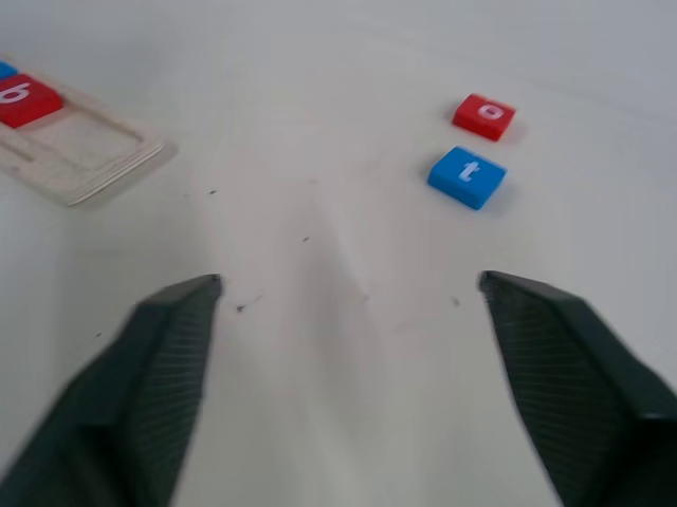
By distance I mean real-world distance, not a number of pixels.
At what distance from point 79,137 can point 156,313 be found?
0.641 feet

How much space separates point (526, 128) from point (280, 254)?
0.18m

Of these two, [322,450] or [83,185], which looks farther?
[83,185]

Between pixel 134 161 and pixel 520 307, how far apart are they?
202mm

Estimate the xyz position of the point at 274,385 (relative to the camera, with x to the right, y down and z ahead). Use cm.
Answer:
(-2.1, 4.7, 14.9)

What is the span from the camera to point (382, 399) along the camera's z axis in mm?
148

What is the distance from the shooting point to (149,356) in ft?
0.21

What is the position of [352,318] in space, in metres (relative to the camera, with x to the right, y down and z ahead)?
(0.008, 0.027, 0.171)

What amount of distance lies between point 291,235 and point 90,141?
0.404ft

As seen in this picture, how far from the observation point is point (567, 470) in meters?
0.07

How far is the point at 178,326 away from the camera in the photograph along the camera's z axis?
7.4cm

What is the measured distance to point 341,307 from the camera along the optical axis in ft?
0.57

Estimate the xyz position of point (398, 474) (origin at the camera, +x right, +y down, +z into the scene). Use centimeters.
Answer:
(2.1, 7.1, 13.2)

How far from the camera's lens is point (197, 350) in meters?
0.08

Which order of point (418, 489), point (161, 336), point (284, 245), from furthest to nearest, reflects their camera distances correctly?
point (284, 245) > point (418, 489) > point (161, 336)

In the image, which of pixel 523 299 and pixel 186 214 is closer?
pixel 523 299

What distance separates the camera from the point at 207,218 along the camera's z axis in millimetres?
199

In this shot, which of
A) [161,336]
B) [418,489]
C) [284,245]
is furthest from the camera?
[284,245]

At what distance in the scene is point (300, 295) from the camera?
0.580 ft

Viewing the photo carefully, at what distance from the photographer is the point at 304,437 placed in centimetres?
13.9

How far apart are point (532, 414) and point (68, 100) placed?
10.95 inches

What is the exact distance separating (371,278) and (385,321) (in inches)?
0.92

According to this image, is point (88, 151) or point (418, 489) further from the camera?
point (88, 151)
